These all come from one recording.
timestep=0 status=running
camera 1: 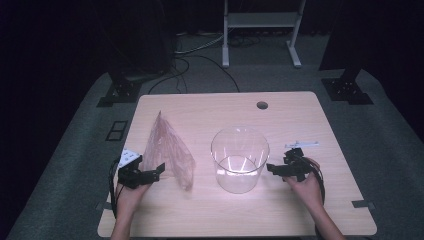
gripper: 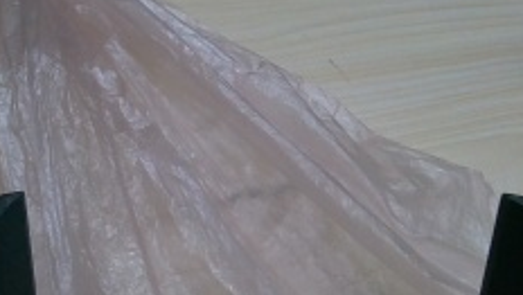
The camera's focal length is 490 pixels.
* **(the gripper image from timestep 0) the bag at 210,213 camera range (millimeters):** 179
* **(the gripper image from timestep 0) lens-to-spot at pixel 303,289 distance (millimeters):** 167
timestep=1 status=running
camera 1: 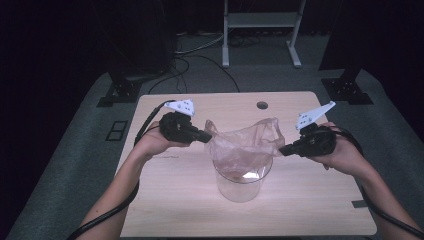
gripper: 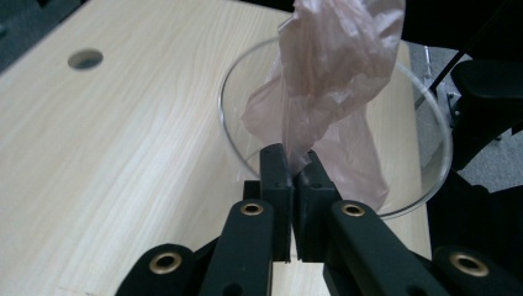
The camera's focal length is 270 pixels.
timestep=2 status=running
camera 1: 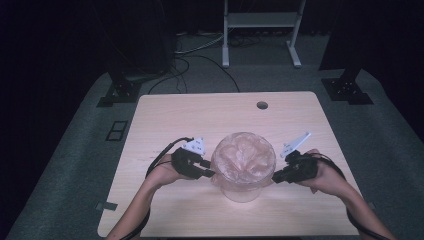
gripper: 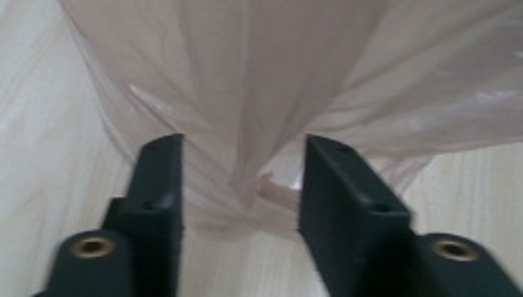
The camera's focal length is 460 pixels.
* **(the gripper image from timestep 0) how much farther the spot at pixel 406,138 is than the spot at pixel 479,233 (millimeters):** 35
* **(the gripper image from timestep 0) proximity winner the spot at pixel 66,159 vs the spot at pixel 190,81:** spot at pixel 66,159
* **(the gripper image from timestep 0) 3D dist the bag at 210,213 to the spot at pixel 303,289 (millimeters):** 43
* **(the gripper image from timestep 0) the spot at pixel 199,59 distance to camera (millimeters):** 231
